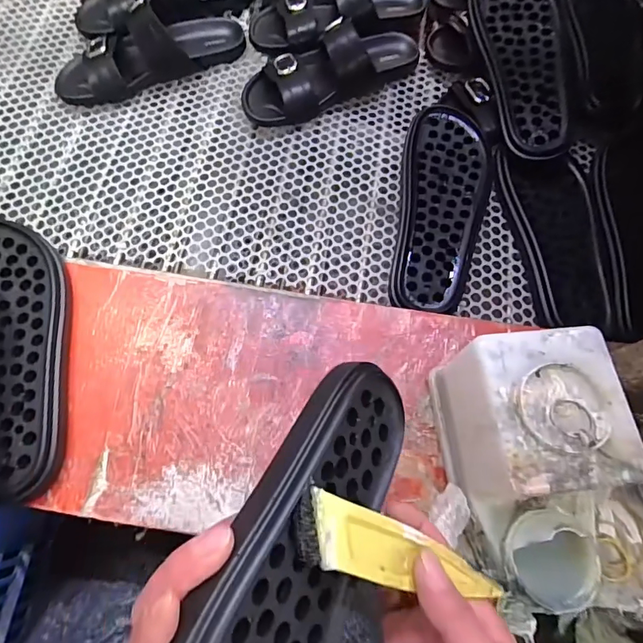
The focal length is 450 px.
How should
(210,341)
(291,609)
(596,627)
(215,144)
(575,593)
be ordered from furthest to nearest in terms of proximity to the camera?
(596,627)
(215,144)
(210,341)
(575,593)
(291,609)

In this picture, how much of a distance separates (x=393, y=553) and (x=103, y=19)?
28.82 inches

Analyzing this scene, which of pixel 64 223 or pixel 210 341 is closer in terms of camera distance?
pixel 210 341

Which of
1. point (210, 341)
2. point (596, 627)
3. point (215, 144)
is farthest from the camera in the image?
point (596, 627)

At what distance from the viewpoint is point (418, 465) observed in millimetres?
410

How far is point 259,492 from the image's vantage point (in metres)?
0.236

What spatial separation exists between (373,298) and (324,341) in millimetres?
100

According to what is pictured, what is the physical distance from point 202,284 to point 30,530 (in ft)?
1.170

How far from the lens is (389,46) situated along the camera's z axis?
613mm

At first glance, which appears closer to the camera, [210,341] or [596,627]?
[210,341]

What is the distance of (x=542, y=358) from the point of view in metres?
0.329

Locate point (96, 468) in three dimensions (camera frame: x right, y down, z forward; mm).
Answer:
(-200, 130, 397)

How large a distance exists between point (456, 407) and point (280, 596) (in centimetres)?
21.4

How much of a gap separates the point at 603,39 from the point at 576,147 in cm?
17.8

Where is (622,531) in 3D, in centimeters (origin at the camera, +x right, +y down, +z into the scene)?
(26.3, 18.3, 40.1)

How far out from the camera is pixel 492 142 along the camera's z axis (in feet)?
1.857

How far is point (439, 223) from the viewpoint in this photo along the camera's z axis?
1.702ft

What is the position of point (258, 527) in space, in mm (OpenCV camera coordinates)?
(-31, 100, 219)

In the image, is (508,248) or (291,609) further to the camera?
(508,248)

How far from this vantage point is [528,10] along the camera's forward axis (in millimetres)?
571

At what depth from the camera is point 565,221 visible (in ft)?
1.770

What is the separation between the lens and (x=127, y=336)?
44.0 centimetres

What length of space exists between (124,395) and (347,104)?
470 mm
